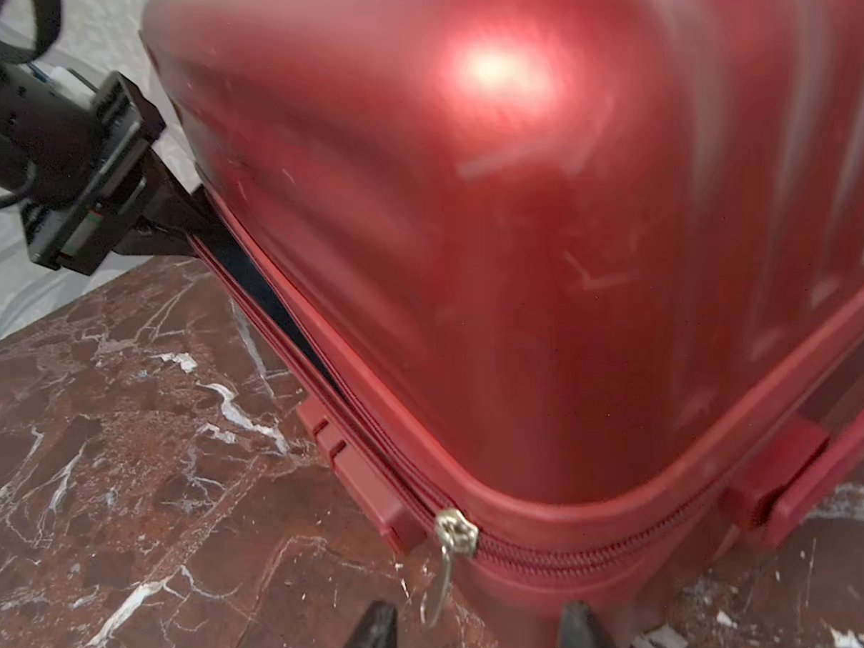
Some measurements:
<question>The silver zipper slider at (454, 531) is how far from the camera (cm)? Return JSON.</question>
<answer>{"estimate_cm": 13.3}</answer>
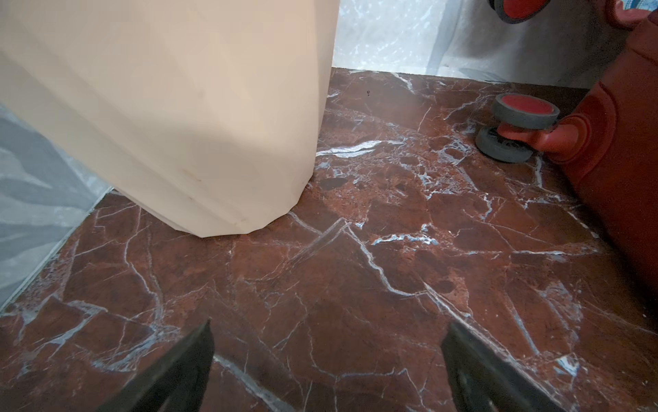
<question>The wheel at (522, 110) is how far from the camera (cm)? Return JSON.</question>
<answer>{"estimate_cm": 21.7}</answer>
